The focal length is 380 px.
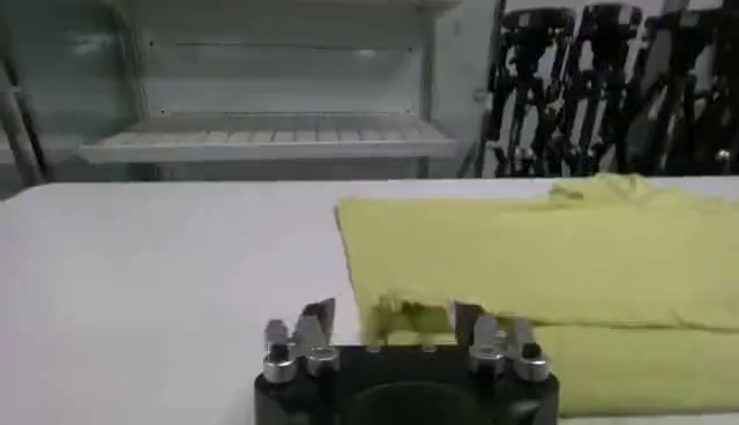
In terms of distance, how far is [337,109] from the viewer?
1275 millimetres

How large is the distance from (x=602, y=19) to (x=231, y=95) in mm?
1129

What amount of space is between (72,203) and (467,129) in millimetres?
818

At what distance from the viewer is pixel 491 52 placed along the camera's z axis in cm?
82.3

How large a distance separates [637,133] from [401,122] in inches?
35.70

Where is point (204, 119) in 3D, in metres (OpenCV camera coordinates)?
(-0.495, -0.292, 1.135)

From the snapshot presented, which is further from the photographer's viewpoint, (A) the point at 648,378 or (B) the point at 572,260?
(B) the point at 572,260

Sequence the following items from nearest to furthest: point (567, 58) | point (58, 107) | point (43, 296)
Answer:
1. point (43, 296)
2. point (58, 107)
3. point (567, 58)

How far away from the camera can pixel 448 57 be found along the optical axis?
106.1 centimetres

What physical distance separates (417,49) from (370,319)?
1.166m

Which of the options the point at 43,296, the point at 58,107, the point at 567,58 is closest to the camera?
the point at 43,296

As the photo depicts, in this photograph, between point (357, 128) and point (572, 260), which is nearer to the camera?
point (572, 260)

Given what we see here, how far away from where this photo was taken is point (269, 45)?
3.840 ft

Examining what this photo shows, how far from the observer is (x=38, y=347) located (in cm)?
23.0

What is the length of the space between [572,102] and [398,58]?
1.809 feet

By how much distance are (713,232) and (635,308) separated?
0.210 meters

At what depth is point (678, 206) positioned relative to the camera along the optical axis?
1.501ft

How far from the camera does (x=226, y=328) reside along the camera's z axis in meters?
0.249

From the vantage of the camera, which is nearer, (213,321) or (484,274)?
(213,321)

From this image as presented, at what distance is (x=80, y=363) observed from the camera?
0.219 meters

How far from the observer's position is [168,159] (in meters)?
0.895

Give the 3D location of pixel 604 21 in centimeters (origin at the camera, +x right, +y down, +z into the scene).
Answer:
(67.9, -57.0, 109.8)

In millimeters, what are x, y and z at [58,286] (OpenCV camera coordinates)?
(-237, 53, 286)
